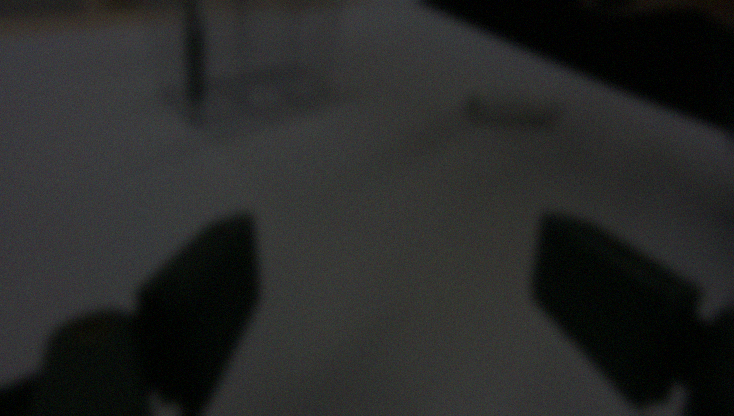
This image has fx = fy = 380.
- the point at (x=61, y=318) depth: 5.8 inches
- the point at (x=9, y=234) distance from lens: 6.7 inches
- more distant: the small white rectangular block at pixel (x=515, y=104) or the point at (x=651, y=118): The point at (x=651, y=118)
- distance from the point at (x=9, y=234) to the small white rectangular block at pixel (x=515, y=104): 13.9 inches
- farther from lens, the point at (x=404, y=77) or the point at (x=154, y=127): The point at (x=404, y=77)
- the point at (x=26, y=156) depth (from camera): 8.2 inches
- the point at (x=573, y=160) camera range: 12.6 inches
